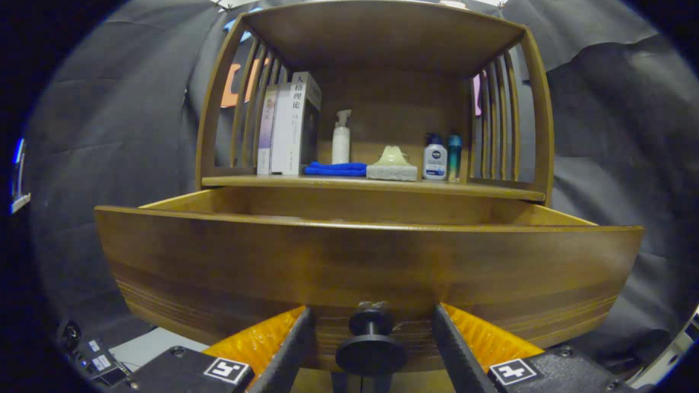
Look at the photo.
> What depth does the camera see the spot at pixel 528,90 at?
About 754 millimeters from the camera.
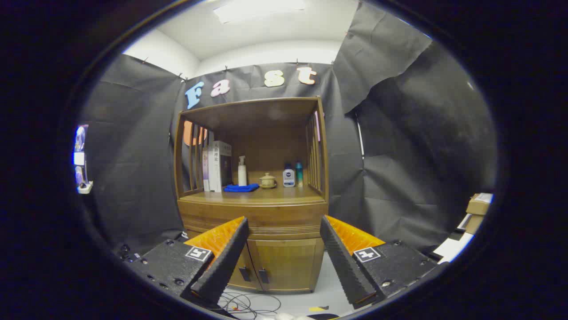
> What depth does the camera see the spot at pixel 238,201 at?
About 460 millimeters from the camera.
